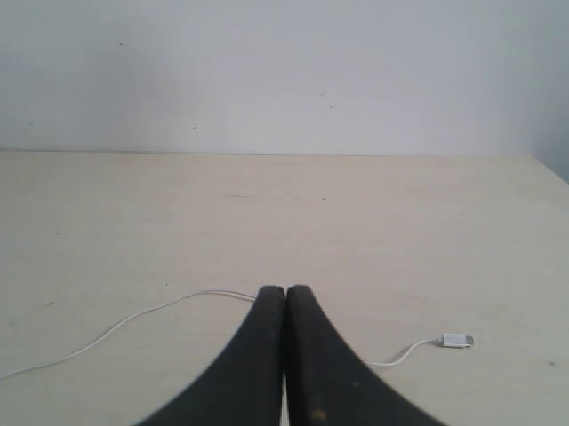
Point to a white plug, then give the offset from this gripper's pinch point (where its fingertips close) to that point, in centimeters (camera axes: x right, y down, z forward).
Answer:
(457, 340), offset (14.4, 8.7, 24.8)

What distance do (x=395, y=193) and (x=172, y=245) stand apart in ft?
0.988

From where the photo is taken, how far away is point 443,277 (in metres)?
0.440

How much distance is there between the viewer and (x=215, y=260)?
454 millimetres

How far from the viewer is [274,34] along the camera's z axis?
603 millimetres

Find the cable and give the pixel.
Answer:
(113,329)

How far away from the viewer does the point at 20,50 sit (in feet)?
2.027

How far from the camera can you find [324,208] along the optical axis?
1.812 ft

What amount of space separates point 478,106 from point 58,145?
0.646 meters

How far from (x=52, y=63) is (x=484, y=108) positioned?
2.073 ft

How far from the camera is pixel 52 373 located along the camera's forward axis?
33.1 centimetres

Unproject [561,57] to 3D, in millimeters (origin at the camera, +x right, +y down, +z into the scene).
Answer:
(389, -194, 618)

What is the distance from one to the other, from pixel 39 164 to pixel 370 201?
0.469 meters

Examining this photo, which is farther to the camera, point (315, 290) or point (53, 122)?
point (53, 122)

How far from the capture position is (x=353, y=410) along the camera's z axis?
6.4 centimetres

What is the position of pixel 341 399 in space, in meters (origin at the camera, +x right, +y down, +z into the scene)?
(0.009, 0.031, 0.067)

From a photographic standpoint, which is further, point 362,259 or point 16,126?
point 16,126

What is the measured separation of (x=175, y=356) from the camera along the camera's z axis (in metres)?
0.348
